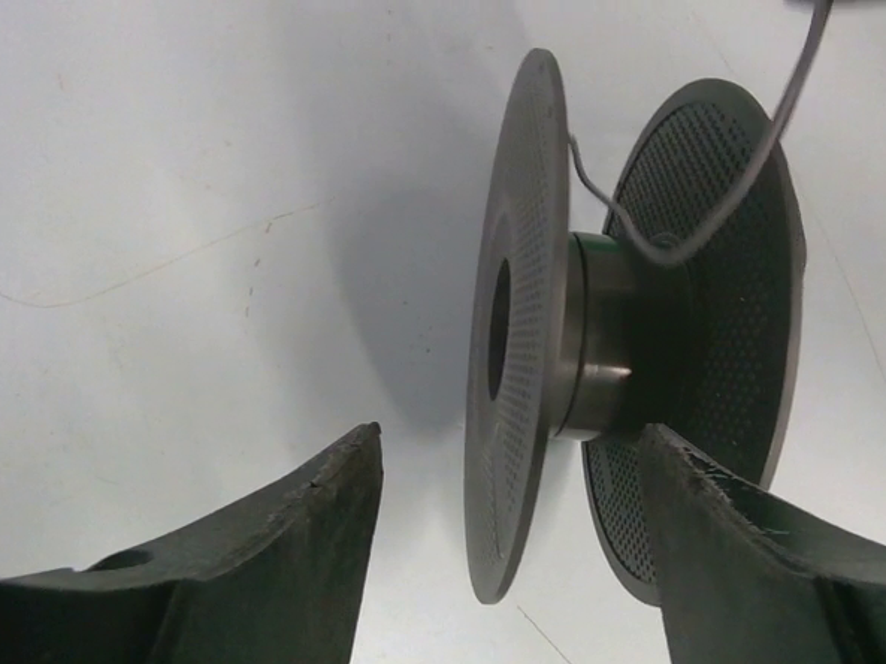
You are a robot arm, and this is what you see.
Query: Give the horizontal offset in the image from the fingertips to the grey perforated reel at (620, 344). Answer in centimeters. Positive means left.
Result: -3.6
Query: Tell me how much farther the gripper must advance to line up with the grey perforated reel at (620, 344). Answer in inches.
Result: 2.4
